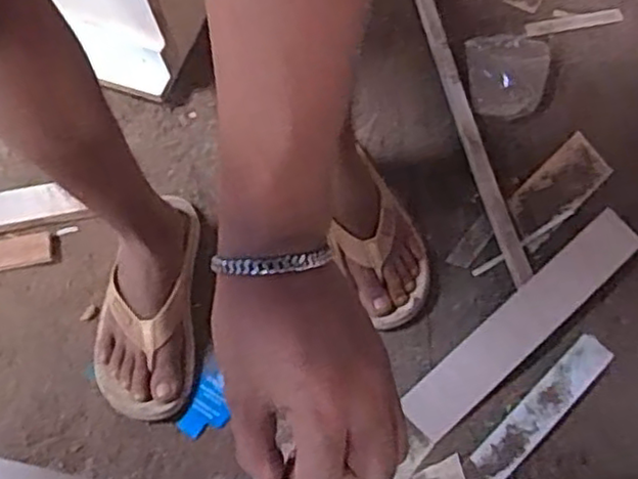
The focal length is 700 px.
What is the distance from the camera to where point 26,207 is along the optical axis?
3.075 feet

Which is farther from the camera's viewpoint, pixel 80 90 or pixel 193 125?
pixel 193 125

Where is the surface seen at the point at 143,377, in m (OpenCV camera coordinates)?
(-0.200, 0.157, 0.797)

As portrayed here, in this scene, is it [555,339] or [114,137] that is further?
[555,339]

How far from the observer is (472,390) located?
80.1 cm

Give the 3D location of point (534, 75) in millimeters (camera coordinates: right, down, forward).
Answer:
(305, -232, 987)

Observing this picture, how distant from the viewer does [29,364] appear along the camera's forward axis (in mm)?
854

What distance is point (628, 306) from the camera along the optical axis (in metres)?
0.854

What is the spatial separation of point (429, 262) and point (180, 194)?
1.154ft

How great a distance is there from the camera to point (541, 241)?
0.890m

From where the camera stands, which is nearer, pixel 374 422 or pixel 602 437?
pixel 374 422

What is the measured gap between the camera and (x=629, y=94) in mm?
1024

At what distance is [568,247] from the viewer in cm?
85.9

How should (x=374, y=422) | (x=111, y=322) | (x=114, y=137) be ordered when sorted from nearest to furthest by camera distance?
(x=374, y=422) → (x=114, y=137) → (x=111, y=322)

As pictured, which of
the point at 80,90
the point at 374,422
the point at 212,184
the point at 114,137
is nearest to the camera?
the point at 374,422

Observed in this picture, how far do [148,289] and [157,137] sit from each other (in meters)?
0.283

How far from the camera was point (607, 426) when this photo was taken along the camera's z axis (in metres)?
0.782

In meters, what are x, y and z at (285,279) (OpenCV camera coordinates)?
(-0.015, 0.019, 0.323)

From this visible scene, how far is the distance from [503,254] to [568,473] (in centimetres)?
26.8

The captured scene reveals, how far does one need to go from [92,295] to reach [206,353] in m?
0.169

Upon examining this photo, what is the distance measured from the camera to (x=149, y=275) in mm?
796

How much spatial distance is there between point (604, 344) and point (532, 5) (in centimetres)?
54.0

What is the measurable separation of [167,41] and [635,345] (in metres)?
0.711
